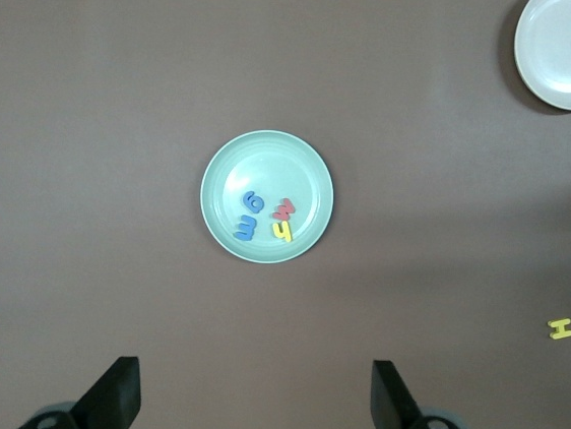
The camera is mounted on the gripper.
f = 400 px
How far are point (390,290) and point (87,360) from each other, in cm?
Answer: 50.5 cm.
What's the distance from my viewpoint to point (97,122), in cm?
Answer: 60.3 cm.
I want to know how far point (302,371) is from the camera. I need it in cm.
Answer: 63.4 cm.
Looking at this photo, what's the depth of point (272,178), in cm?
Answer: 60.8 cm.
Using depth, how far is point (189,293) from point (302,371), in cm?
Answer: 22.4 cm.
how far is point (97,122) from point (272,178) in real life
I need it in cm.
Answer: 28.2 cm.
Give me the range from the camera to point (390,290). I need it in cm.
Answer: 62.9 cm.
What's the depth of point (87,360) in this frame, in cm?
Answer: 62.5 cm.
